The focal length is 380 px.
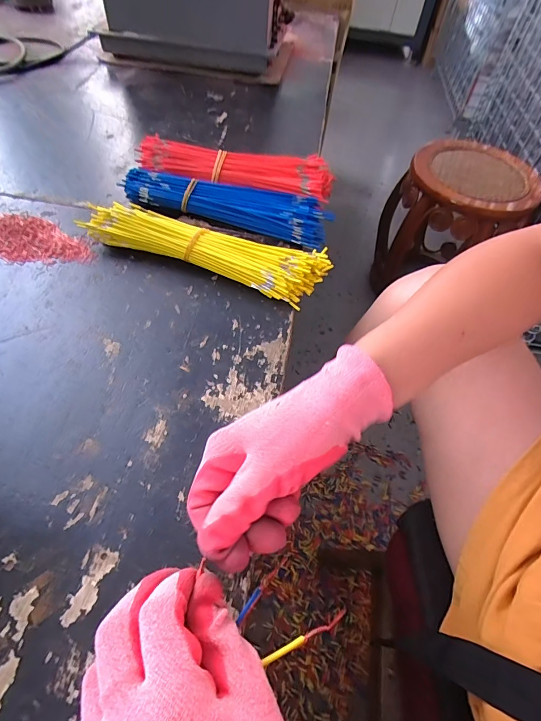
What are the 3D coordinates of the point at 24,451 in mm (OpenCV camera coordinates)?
(-194, 72, 301)

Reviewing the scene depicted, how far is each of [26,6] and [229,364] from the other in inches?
41.95

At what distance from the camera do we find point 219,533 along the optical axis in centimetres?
20.6

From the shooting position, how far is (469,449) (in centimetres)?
38.4

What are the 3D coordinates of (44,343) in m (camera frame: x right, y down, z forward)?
(-0.213, -0.016, 0.360)

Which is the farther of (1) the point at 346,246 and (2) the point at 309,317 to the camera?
(1) the point at 346,246

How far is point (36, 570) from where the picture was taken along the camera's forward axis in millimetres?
255

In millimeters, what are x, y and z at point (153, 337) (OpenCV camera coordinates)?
(-112, -22, 368)

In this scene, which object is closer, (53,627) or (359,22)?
(53,627)

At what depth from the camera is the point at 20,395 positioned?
32.9 centimetres

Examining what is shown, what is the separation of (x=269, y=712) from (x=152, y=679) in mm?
55

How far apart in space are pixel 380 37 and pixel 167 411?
8.630 feet

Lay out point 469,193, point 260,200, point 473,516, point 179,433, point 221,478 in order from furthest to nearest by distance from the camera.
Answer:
point 469,193, point 260,200, point 473,516, point 179,433, point 221,478

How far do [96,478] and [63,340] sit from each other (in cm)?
14.5

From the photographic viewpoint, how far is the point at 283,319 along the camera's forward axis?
38.9cm

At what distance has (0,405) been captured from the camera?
0.322m

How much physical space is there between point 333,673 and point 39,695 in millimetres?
621

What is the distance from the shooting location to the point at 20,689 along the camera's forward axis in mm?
221

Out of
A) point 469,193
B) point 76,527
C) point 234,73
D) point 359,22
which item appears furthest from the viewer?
point 359,22

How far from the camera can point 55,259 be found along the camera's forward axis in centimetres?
41.9

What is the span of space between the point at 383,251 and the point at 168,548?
110.5 centimetres

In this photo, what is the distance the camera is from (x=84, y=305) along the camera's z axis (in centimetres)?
38.6

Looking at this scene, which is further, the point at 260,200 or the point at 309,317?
the point at 309,317
